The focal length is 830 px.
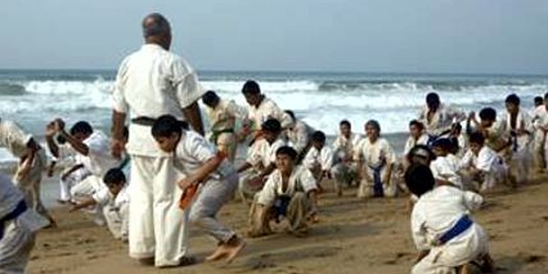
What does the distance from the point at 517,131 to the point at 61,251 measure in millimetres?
7419

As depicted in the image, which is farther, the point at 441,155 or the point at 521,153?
the point at 521,153

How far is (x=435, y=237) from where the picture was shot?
5.61m

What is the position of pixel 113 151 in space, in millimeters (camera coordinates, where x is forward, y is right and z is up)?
(6910, -1340, -118)

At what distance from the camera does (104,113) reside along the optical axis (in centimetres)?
2789

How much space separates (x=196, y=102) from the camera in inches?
248

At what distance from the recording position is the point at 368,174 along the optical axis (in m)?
11.1

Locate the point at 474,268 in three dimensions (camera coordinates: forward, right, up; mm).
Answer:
(5874, 1399, -919)

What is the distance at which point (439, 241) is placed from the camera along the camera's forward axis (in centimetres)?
560

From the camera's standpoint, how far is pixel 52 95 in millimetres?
33951

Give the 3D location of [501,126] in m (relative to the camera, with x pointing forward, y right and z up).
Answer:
(11.83, 3.19, 0.14)

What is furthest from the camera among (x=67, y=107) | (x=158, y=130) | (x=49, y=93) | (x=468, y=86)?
(x=468, y=86)

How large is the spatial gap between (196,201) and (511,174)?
6282mm

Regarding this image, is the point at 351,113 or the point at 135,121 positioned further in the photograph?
the point at 351,113

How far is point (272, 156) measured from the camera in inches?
352

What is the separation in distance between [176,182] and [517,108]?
785 cm

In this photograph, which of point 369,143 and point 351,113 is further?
point 351,113

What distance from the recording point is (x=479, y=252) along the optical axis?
5581 millimetres

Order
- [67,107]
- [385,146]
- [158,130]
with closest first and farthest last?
[158,130]
[385,146]
[67,107]

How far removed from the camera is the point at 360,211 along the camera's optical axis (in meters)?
9.62

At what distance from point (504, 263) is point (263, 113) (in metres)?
4.24

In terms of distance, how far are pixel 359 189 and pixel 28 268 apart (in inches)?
220

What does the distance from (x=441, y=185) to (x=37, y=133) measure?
17004 mm
